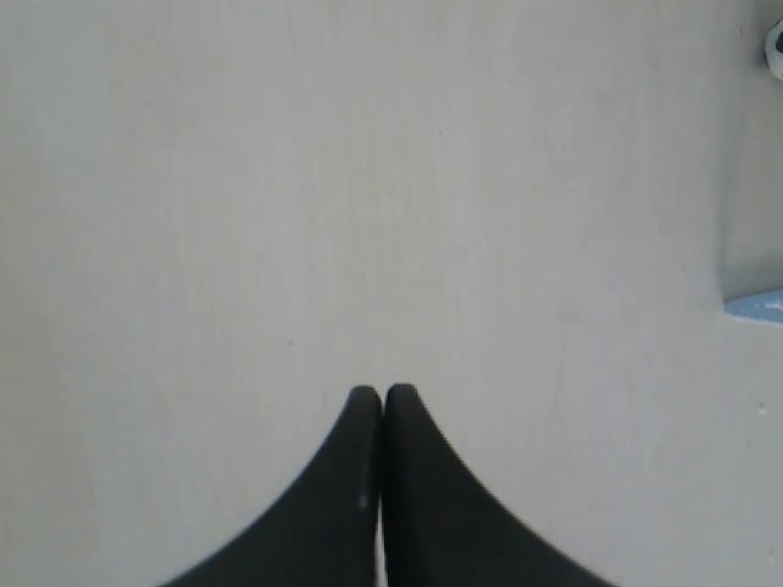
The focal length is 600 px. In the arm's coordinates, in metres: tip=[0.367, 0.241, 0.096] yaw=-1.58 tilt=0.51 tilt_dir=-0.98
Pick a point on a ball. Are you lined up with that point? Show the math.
Ball: pixel (777, 50)
Going straight down, the gripper lands at: (261, 337)
Offset right in the picture ≈ 0.260 m
Offset up in the picture ≈ 0.131 m
Picture right, in the arm's axes = (cos(yaw), sin(yaw)) = (cos(-1.58), sin(-1.58)) = (-0.009, -1.000)
Picture up, in the arm's axes = (-sin(yaw), cos(yaw)) = (1.000, -0.009)
Move = offset right × picture right + offset up × picture up = 0.260 × (-0.009, -1.000) + 0.131 × (1.000, -0.009) = (0.129, -0.261) m
New position = tip + move = (0.367, 0.241) + (0.129, -0.261) = (0.496, -0.020) m
Length of the move = √(0.129² + (-0.261)²) = 0.291 m
Lined up (within 0.02 m)? 0.291 ≥ 0.02, so no
